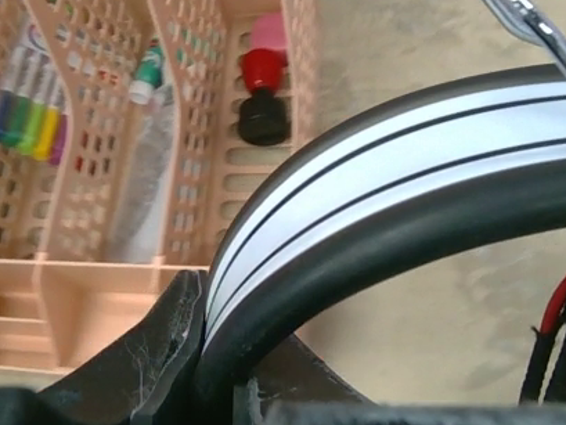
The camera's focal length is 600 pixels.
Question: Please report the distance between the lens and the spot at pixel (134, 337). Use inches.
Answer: 4 in

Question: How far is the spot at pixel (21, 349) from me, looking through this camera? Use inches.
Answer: 17 in

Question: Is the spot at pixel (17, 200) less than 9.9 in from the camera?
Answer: Nope

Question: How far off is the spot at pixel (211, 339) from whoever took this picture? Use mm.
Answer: 88 mm

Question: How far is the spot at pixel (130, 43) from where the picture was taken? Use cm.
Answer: 51 cm

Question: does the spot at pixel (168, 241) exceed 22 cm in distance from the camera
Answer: Yep

